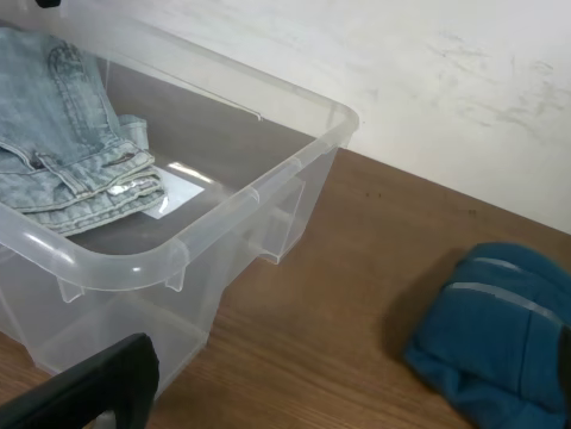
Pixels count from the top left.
Operator: whats the distance to the jeans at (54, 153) from the gripper fingers
Robot: 35.5 centimetres
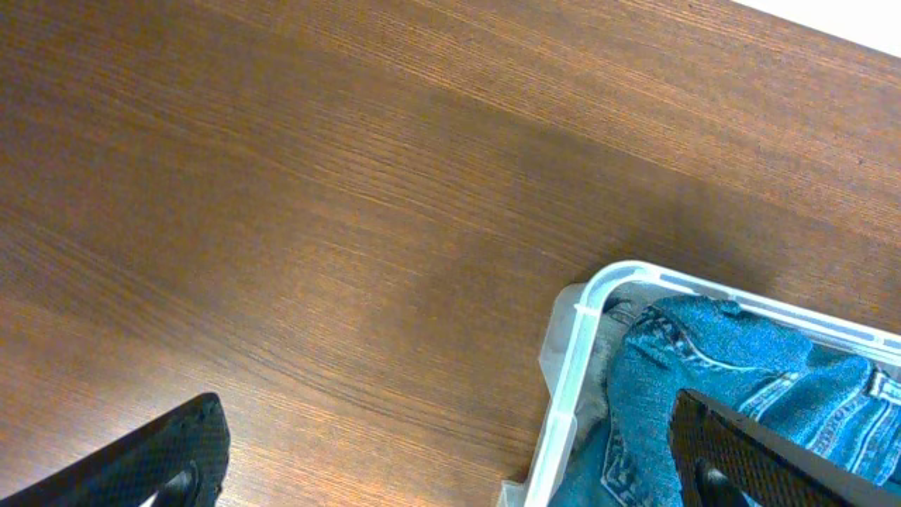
Operator: whats the distance to the jeans at (701, 345) from the gripper fingers
Robot: 19.4 centimetres
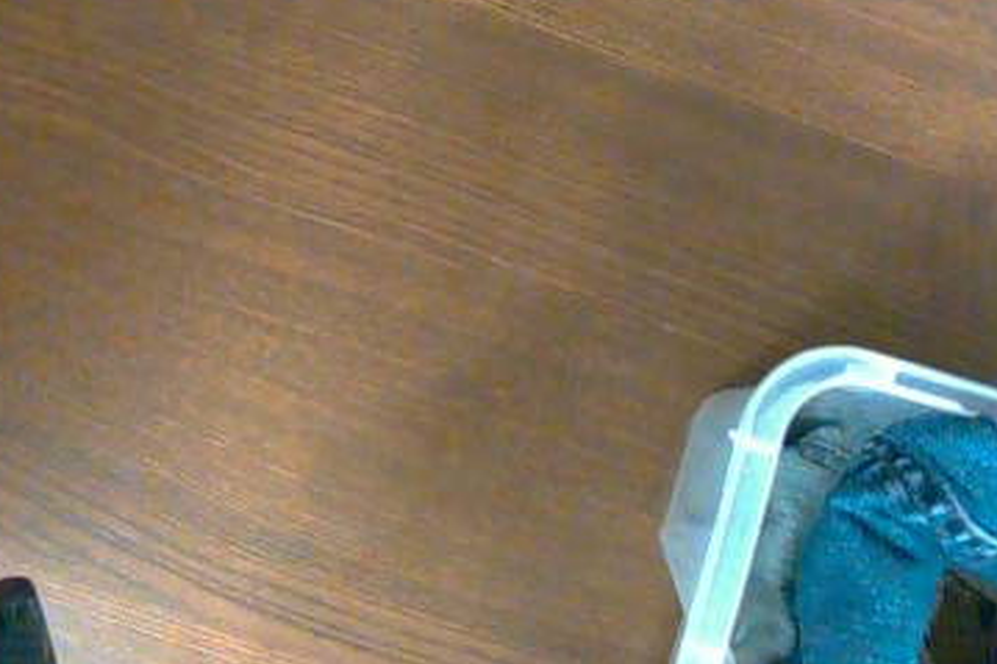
Operator: whats the distance to the jeans at (970, 495) from the gripper fingers
Robot: 19.6 centimetres
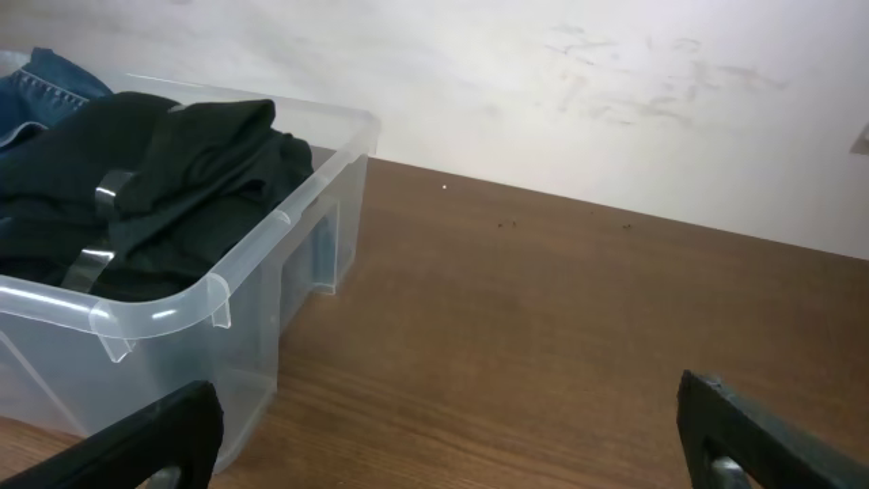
Operator: whats the distance to the black cloth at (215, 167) from the gripper fingers
Robot: 19.8 centimetres
